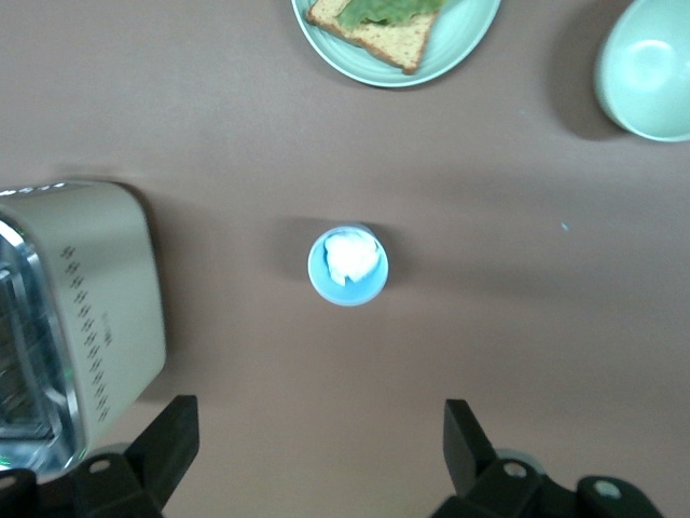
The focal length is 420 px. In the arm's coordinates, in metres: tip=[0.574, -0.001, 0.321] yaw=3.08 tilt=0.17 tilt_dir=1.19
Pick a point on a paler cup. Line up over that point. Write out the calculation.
Paler cup: pixel (347, 264)
Going straight down, the gripper lands at: (353, 253)
Gap right in the image ≈ -0.006 m
Gap up in the image ≈ -0.011 m
Image right, in the arm's axes = (cos(yaw), sin(yaw)) = (cos(3.08), sin(3.08)) = (-0.998, 0.062)
Image up, in the arm's axes = (-sin(yaw), cos(yaw)) = (-0.062, -0.998)
Move = gap right × image right + gap up × image up = -0.006 × (-0.998, 0.062) + (-0.011) × (-0.062, -0.998) = (0.007, 0.011) m
New position = tip + move = (0.574, -0.001) + (0.007, 0.011) = (0.581, 0.010) m
Distance to move = √(0.007² + 0.011²) = 0.013 m
Lined up before moving (within 0.02 m)? 0.013 < 0.02, so yes
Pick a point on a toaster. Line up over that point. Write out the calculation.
Toaster: pixel (65, 324)
Going straight down, the gripper lands at: (353, 253)
Gap right in the image ≈ -0.230 m
Gap up in the image ≈ -0.026 m
Image right, in the arm's axes = (cos(yaw), sin(yaw)) = (cos(3.08), sin(3.08)) = (-0.998, 0.062)
Image up, in the arm's axes = (-sin(yaw), cos(yaw)) = (-0.062, -0.998)
Move = gap right × image right + gap up × image up = -0.230 × (-0.998, 0.062) + (-0.026) × (-0.062, -0.998) = (0.231, 0.012) m
New position = tip + move = (0.574, -0.001) + (0.231, 0.012) = (0.805, 0.011) m
Distance to move = √(0.231² + 0.012²) = 0.231 m
Lined up before moving (within 0.02 m)? 0.231 ≥ 0.02, so no
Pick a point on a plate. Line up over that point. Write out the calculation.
Plate: pixel (474, 33)
Going straight down, the gripper lands at: (353, 253)
Gap right in the image ≈ 0.119 m
Gap up in the image ≈ 0.213 m
Image right, in the arm's axes = (cos(yaw), sin(yaw)) = (cos(3.08), sin(3.08)) = (-0.998, 0.062)
Image up, in the arm's axes = (-sin(yaw), cos(yaw)) = (-0.062, -0.998)
Move = gap right × image right + gap up × image up = 0.119 × (-0.998, 0.062) + 0.213 × (-0.062, -0.998) = (-0.132, -0.205) m
New position = tip + move = (0.574, -0.001) + (-0.132, -0.205) = (0.442, -0.206) m
Distance to move = √((-0.132)² + (-0.205)²) = 0.244 m
Lined up before moving (within 0.02 m)? 0.244 ≥ 0.02, so no
